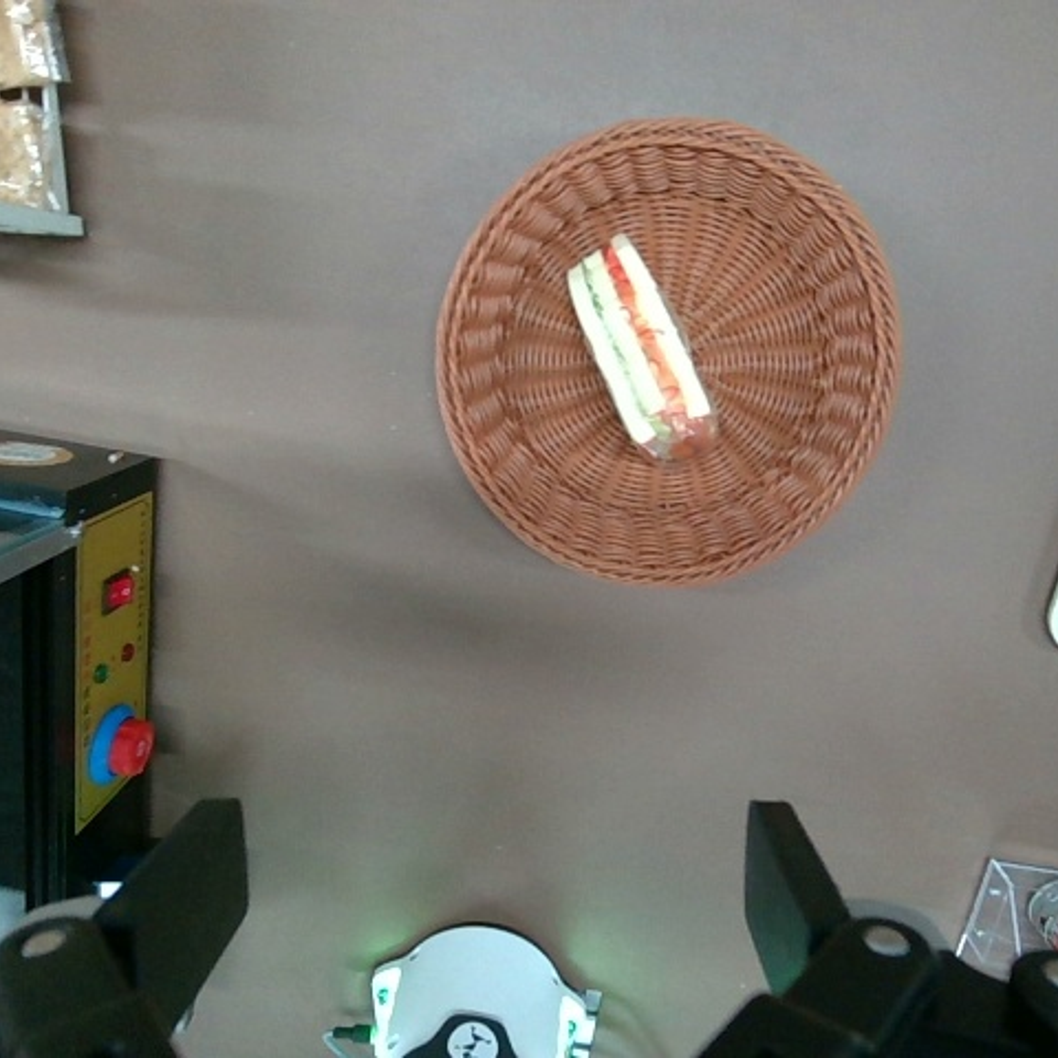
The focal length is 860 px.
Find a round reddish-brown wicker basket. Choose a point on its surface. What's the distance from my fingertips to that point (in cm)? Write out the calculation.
Where the fingertips would meet: pixel (502, 814), depth ≈ 16.3 cm
Round reddish-brown wicker basket: pixel (768, 265), depth ≈ 56.3 cm
Ahead = object depth − fingertip depth = 56.3 − 16.3 = 40.0 cm
Right of the fingertips ≈ 14.6 cm
Down from the fingertips ≈ -23.4 cm
Total distance = √(ahead² + right² + down²) = √(40.0² + 14.6² + (-23.4)²) = 48.6 cm
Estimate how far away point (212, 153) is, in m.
0.572
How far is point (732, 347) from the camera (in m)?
0.576
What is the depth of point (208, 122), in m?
0.566
